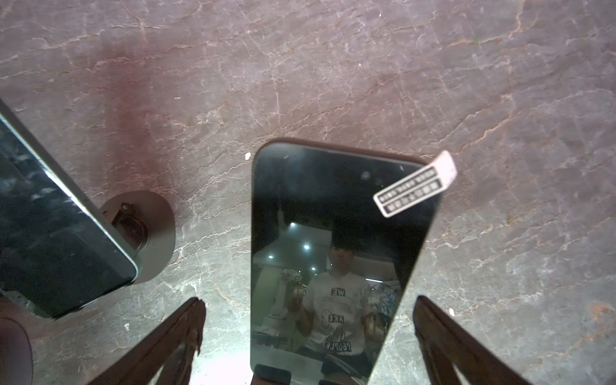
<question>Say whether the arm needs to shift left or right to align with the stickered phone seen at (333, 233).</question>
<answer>right</answer>
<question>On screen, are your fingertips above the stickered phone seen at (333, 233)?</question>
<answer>no</answer>
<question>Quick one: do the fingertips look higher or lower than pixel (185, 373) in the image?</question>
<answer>higher</answer>
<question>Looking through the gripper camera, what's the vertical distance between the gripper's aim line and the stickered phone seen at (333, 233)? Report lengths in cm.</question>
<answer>up: 3.2 centimetres</answer>
